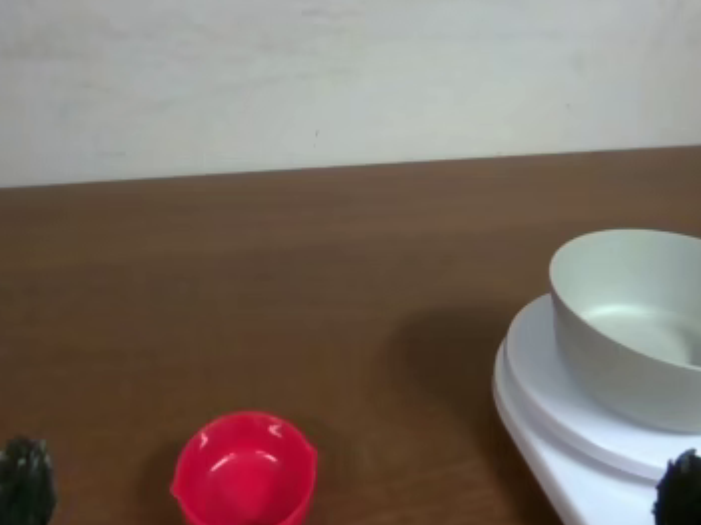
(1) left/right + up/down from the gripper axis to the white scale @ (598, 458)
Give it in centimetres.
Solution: right 10.3 cm, down 13.4 cm
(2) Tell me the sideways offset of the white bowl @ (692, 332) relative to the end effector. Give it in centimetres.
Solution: right 17.5 cm
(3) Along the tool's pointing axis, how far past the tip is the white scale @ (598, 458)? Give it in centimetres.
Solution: 14.7 cm
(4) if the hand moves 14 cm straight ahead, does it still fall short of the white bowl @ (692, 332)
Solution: yes
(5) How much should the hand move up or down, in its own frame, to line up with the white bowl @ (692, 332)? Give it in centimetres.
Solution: down 11.7 cm
